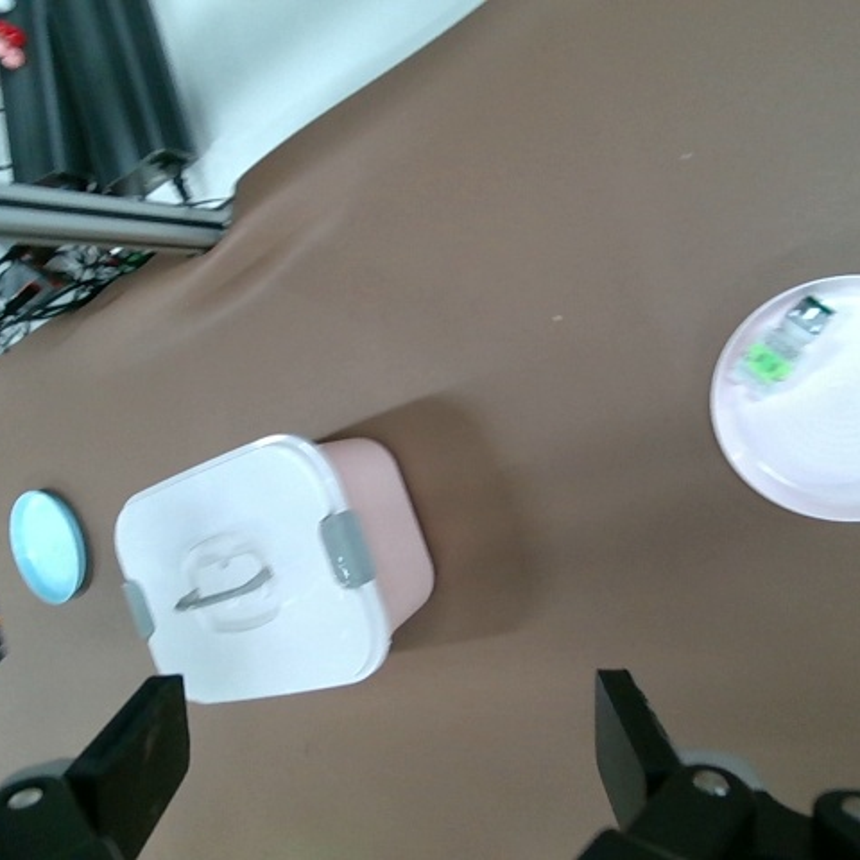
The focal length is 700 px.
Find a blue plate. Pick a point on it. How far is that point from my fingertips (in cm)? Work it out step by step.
Where the fingertips would meet: pixel (392, 685), depth ≈ 16.4 cm
Blue plate: pixel (49, 550), depth ≈ 111.2 cm
Ahead = object depth − fingertip depth = 111.2 − 16.4 = 94.8 cm
Right of the fingertips ≈ -61.7 cm
Down from the fingertips ≈ 13.1 cm
Distance = √(ahead² + right² + down²) = √(94.8² + (-61.7)² + 13.1²) = 113.9 cm
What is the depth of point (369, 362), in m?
0.741
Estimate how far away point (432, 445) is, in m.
0.718
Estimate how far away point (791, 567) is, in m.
0.562
